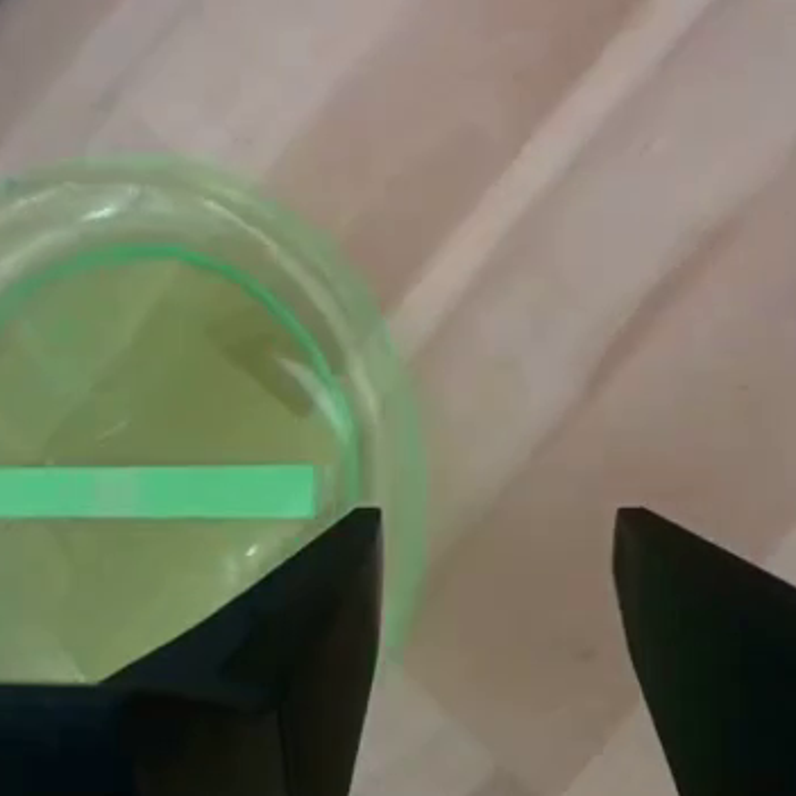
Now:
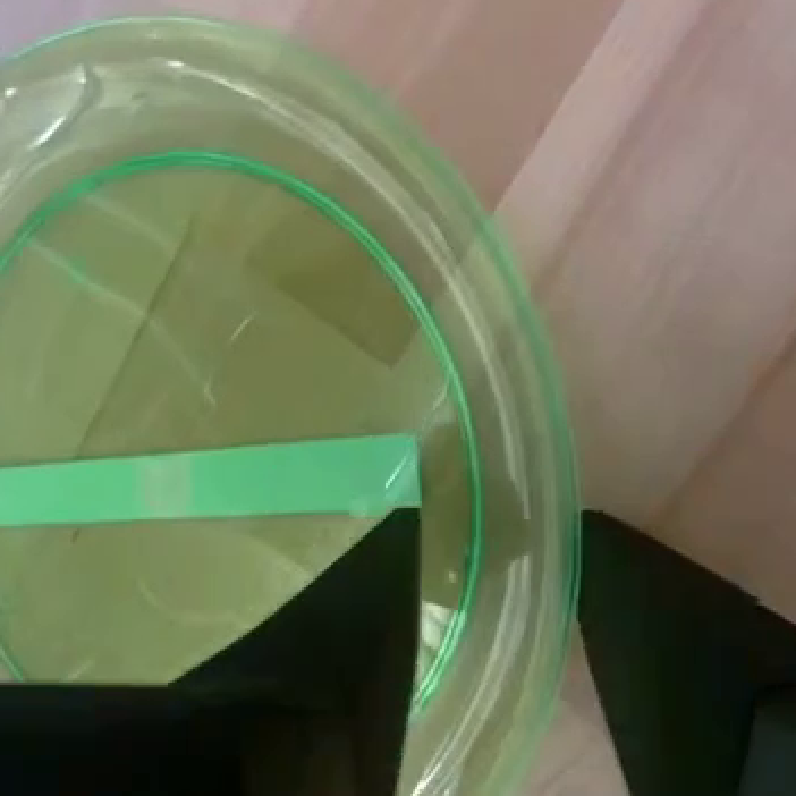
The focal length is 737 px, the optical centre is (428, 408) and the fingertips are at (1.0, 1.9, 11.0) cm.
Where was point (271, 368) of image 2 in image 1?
[211, 416]
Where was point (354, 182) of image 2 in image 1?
[296, 290]
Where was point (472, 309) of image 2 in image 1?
[365, 381]
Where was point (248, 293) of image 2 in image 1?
[201, 354]
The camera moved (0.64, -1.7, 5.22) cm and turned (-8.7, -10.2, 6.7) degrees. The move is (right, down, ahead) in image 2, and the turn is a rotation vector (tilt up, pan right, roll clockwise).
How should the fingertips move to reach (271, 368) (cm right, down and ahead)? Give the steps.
Match in image 1: (211, 416)
Lens distortion: small
Without the rotation = (211, 416) rotated by (8.7, 10.2, -6.7) degrees = (343, 322)
Parallax in x = 343 − 271 = 72 px
Pixels from centre = 343 − 428 = -85 px
Depth = (focal length × move right − pixels from centre × move ahead) / parallax = (737 × 0.64 − (-85) × 5.22) / 72 = (471.68 − (-443.7)) / 72 = 915.38 / 72 = 12.7 cm
Right of the camera = (x − centre x) × depth / focal length = (271 − 428) × 12.7 / 737 = -2.7 cm
Down from the camera = (y − centre y) × depth / focal length = (368 − 408) × 12.7 / 737 = -0.7 cm
Offset = (right, down, depth) − fingertips = (-2.7, -0.7, 12.7) − (1.0, 1.9, 11.0) = (-3.7, -2.6, 1.7) cm
Between the fingers? no
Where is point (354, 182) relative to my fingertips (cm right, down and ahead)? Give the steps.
Match in image 1: (296, 290)
Lens distortion: small
Without the rotation = (296, 290) rotated by (8.7, 10.2, -6.7) degrees = (407, 184)
Parallax in x = 407 − 354 = 53 px
Pixels from centre = 407 − 428 = -21 px
Depth = (focal length × move right − pixels from centre × move ahead) / parallax = (737 × 0.64 − (-21) × 5.22) / 53 = (471.68 − (-109.62)) / 53 = 581.3 / 53 = 11.0 cm
Right of the camera = (x − centre x) × depth / focal length = (354 − 428) × 11.0 / 737 = -1.1 cm
Down from the camera = (y − centre y) × depth / focal length = (182 − 408) × 11.0 / 737 = -3.4 cm
Offset = (right, down, depth) − fingertips = (-1.1, -3.4, 11.0) − (1.0, 1.9, 11.0) = (-2.1, -5.3, 0.0) cm
Between the fingers? no
